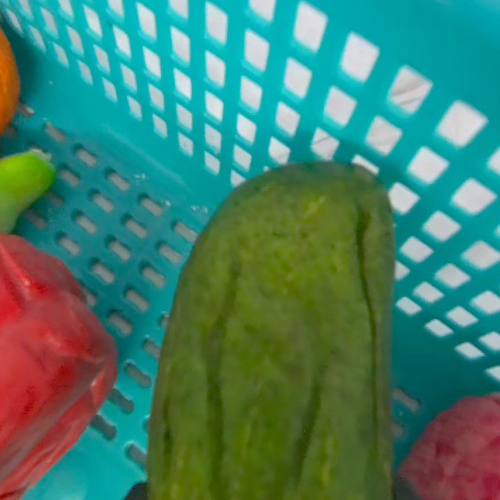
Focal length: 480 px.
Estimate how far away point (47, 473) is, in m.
0.149
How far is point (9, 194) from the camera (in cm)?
15.2
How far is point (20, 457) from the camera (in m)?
0.117
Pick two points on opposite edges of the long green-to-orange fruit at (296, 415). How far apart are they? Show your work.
Physical size ~ 4.0 cm
Endpoints: (152, 415), (389, 415)
Size in pixels = 389 - 152 = 237 px
